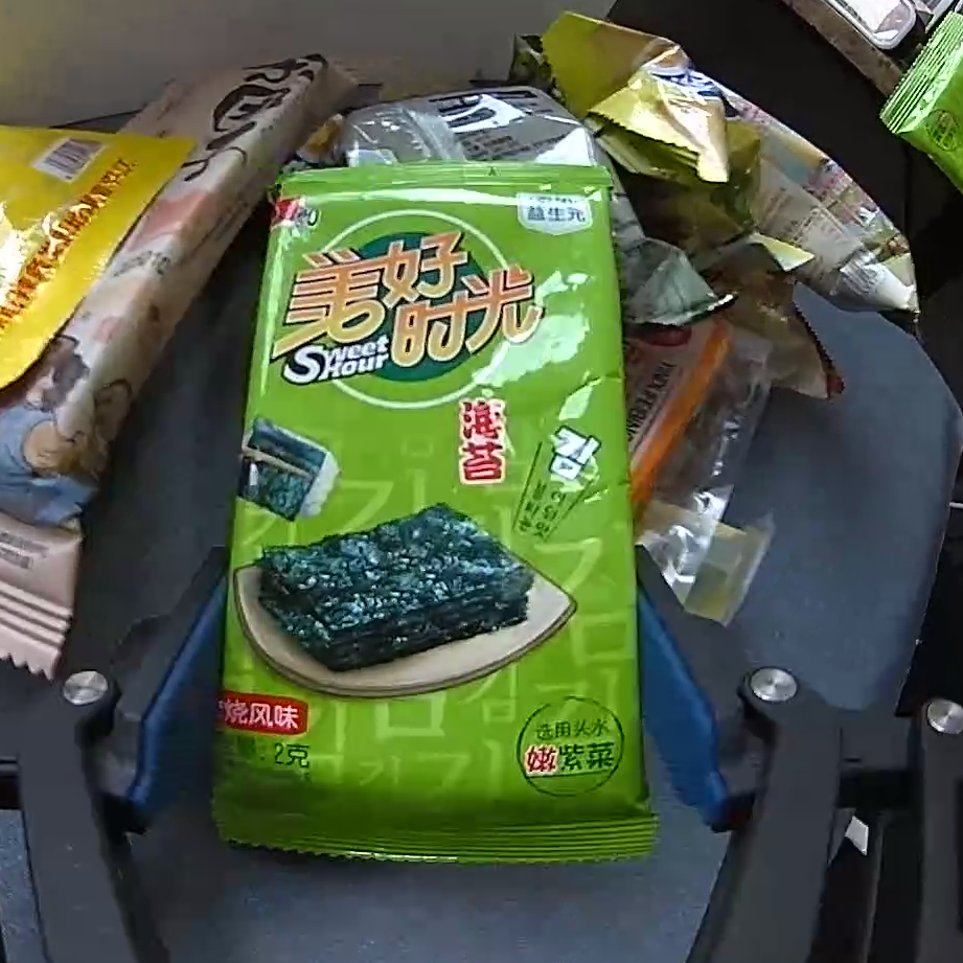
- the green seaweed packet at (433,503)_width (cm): 6.7
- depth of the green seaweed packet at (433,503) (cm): 10.5
